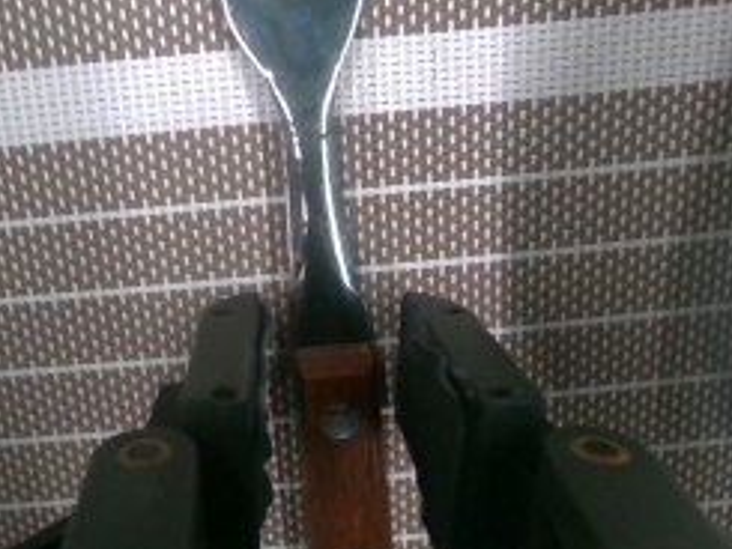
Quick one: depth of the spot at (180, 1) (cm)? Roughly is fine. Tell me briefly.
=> Around 10 cm.
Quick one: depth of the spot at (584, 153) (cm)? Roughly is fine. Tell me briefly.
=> Around 11 cm.
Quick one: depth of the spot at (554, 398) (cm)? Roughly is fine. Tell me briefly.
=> Around 12 cm.
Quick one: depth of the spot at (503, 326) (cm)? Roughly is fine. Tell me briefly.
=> Around 12 cm.
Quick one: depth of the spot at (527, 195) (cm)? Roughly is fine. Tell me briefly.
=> Around 11 cm.
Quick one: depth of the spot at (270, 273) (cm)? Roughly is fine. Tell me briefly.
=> Around 11 cm.
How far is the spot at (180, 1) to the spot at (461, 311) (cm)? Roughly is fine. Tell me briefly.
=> About 6 cm, straight-line.
